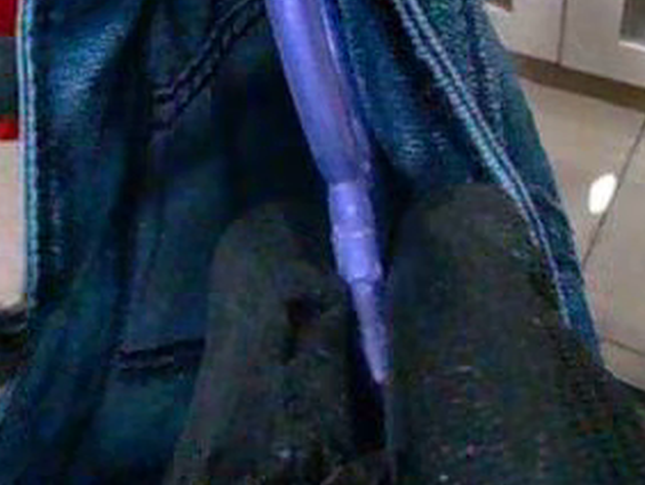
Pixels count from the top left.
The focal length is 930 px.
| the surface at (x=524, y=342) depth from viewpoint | 65 millimetres |
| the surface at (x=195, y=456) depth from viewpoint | 65 millimetres |
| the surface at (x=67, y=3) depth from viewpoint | 115 millimetres |
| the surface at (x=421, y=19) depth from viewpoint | 99 millimetres |
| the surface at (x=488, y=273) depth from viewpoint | 73 millimetres |
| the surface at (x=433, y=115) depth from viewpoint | 103 millimetres |
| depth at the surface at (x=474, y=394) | 61 millimetres |
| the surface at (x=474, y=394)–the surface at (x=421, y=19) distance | 51 millimetres |
